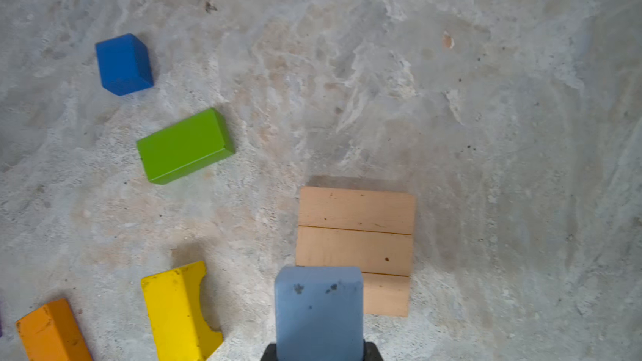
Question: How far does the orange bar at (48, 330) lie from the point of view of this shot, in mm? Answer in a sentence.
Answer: The estimated depth of the orange bar at (48, 330) from the camera is 184 mm.

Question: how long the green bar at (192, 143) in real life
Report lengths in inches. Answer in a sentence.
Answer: Lengthwise, the green bar at (192, 143) comes in at around 2.5 in.

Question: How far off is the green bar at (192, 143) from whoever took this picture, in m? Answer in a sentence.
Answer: From where the picture was taken, the green bar at (192, 143) is about 0.176 m away.

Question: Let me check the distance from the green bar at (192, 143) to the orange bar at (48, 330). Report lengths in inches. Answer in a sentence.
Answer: Measured in 3D, the distance from the green bar at (192, 143) to the orange bar at (48, 330) is 6.5 in.

